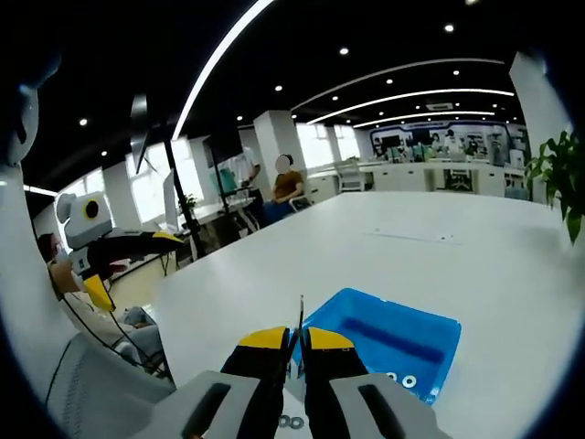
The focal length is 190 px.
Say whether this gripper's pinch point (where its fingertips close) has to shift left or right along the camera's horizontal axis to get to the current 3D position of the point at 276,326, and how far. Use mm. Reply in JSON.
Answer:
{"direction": "left", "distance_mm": 33}

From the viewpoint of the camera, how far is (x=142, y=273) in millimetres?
2939

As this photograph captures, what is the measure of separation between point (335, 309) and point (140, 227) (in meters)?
4.519

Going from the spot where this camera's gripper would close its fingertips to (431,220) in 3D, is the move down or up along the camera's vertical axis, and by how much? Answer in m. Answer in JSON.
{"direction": "up", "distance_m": 0.105}

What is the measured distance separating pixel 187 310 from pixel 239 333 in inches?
6.70

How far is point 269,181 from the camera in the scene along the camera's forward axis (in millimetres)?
4697

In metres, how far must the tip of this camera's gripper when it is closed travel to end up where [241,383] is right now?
0.081

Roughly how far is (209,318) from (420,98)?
6.064 meters

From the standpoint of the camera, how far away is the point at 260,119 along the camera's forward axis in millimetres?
4010

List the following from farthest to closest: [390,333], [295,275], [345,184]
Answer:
[345,184]
[295,275]
[390,333]

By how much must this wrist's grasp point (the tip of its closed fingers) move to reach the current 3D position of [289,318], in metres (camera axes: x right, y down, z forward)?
(-0.013, 0.075, 0.168)

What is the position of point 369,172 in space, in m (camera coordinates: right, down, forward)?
(1.179, -0.980, 2.782)

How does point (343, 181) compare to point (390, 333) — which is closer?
point (390, 333)

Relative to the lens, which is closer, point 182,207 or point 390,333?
point 390,333

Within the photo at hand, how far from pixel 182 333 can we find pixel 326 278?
0.309 meters

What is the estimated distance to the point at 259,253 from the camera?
0.584 m

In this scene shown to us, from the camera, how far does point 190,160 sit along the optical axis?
151.01 inches

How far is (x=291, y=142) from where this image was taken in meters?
4.212

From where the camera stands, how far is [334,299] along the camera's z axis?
0.239 m

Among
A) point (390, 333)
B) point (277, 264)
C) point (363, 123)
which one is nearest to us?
point (390, 333)

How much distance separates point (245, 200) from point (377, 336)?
2256mm

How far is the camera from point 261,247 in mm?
630

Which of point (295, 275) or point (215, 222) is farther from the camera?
point (215, 222)

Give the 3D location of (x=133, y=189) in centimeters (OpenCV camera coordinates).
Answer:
(-348.1, -96.6, 301.4)

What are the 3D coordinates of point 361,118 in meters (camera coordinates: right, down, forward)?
(2.102, -3.671, 5.059)

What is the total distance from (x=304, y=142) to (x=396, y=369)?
5663mm

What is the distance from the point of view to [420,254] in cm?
35.8
